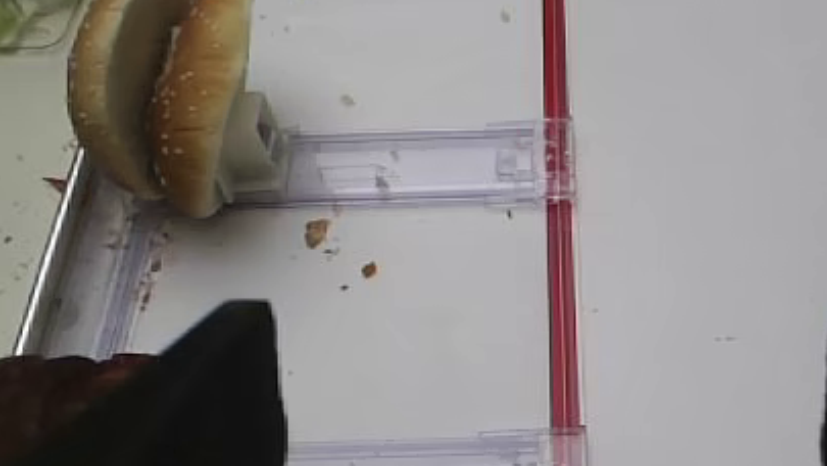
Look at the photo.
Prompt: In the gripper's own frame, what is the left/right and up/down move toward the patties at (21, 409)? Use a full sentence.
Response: In the tool frame, pointing the fingers straight at the patties at (21, 409) calls for a shift of 15.3 centimeters left and 11.4 centimeters down.

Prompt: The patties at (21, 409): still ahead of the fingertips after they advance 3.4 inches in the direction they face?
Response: yes

